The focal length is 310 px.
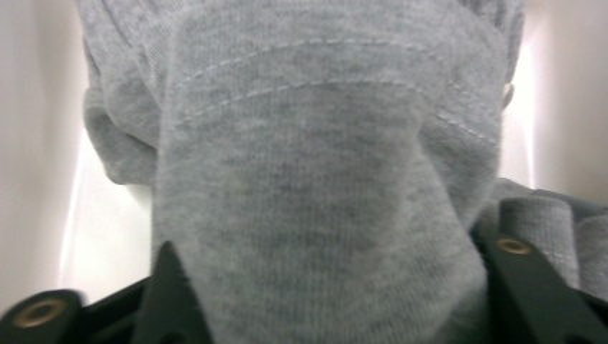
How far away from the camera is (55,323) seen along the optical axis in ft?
0.188

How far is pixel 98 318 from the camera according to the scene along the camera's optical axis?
0.211 feet

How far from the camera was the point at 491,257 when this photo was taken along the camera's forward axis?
0.069m

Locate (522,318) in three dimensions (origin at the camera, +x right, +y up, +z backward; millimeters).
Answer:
(39, -26, -54)

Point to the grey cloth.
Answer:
[309, 199]

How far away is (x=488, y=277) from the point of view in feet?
0.219

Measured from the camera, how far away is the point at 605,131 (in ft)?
0.434

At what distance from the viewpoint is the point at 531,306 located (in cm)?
5.6

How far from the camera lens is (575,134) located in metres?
0.137

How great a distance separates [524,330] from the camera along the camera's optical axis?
5.3 centimetres

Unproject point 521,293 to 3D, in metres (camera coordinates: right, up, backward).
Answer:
(0.042, -0.023, -0.059)
